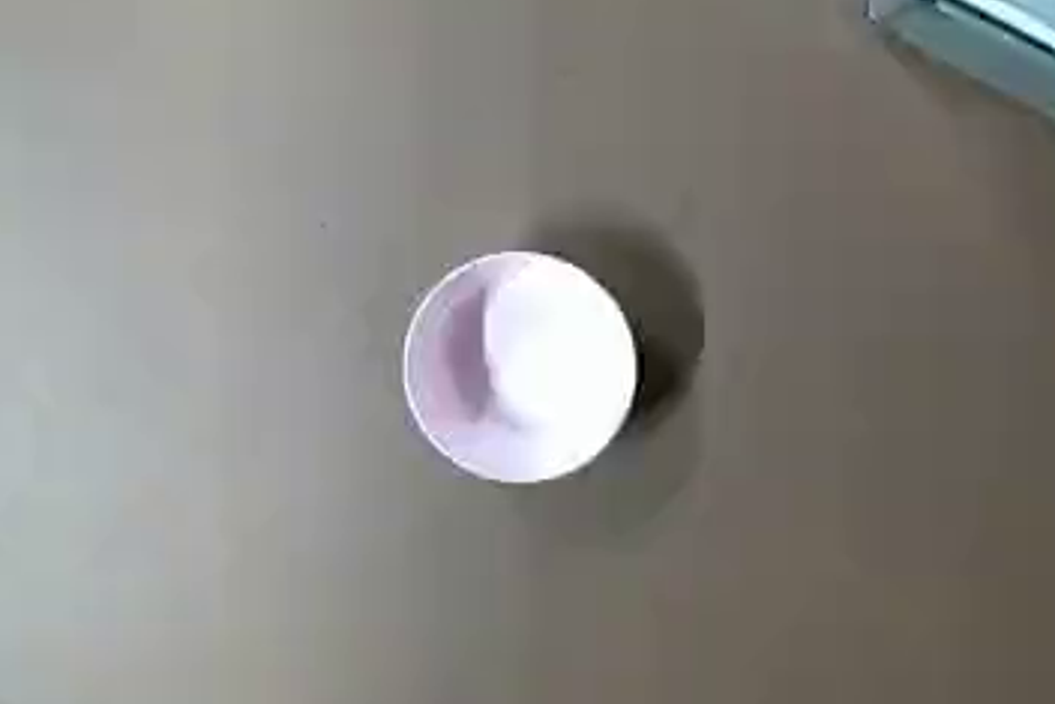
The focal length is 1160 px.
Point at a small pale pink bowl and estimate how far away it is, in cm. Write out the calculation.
Pixel: (534, 423)
Opposite edges: (520, 253), (520, 483)
Apparent size = 483 - 253 = 230 px
Physical size ≈ 12.4 cm
Depth = focal length · physical size / apparent size = 1160 · 12.4 / 230 = 62.5 cm
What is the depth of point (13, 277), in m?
0.629
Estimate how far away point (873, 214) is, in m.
0.632
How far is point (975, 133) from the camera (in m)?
0.626
